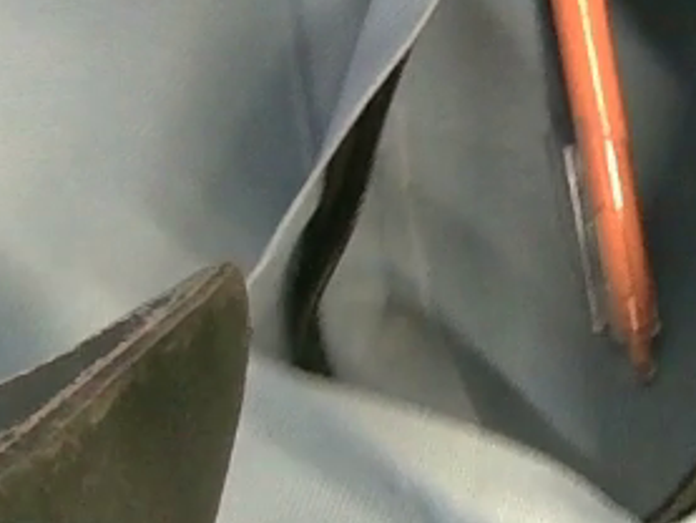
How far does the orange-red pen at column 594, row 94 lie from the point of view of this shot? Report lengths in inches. Around 8.6in
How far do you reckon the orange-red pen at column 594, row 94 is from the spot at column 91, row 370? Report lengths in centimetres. Around 13.8cm
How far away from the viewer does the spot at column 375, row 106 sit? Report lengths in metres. Around 0.214m
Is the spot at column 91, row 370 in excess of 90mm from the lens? Yes
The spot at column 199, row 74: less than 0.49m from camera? Yes
